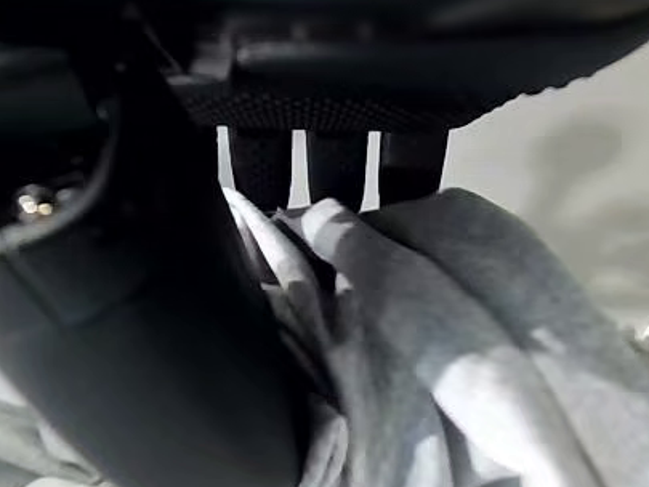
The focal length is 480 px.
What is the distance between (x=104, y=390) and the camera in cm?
6.1

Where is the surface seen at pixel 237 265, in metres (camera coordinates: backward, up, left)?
(-0.067, -0.003, 0.012)

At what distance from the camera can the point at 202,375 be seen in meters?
0.06

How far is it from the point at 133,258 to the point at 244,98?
0.116 ft

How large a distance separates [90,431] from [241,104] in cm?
5.5

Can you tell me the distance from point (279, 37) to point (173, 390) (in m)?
0.05

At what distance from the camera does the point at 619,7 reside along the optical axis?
65 mm

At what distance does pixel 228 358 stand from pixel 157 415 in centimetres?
1.2

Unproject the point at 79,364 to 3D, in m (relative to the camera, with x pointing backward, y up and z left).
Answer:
(-0.058, -0.015, 0.030)

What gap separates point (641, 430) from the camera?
0.08 m

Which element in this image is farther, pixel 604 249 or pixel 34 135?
pixel 604 249

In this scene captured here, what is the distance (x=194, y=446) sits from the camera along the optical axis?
0.222 ft

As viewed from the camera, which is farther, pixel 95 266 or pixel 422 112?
pixel 422 112

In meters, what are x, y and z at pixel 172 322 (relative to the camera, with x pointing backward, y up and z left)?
(-0.060, -0.010, 0.019)

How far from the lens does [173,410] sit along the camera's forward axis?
64 millimetres

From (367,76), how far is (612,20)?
3.2 centimetres

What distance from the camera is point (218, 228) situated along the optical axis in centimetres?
6.4

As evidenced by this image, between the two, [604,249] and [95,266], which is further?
[604,249]

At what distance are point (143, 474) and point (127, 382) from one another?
0.02 metres

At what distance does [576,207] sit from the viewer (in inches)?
18.15

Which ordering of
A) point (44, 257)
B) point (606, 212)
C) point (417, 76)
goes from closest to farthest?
point (44, 257), point (417, 76), point (606, 212)

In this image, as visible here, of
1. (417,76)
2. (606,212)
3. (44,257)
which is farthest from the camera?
(606,212)

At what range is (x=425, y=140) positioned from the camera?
0.12 metres
